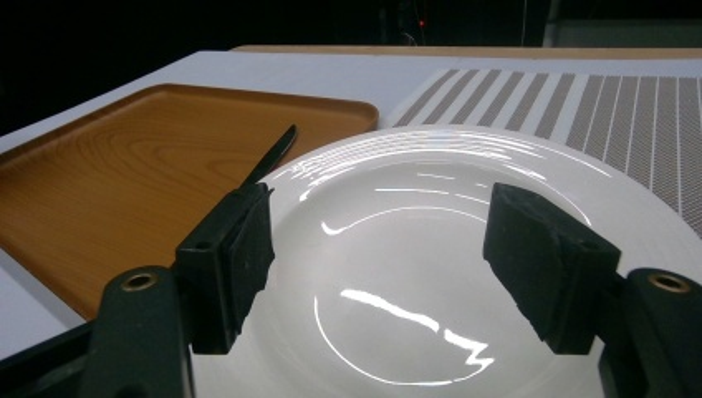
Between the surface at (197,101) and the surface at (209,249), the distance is 17 in.
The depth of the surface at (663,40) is 49 in.
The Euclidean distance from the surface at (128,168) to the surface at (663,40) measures 66 in.
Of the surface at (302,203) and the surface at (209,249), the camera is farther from the surface at (302,203).
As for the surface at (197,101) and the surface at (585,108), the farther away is the surface at (197,101).
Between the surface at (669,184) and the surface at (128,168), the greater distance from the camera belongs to the surface at (128,168).
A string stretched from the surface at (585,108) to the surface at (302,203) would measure 10 in.
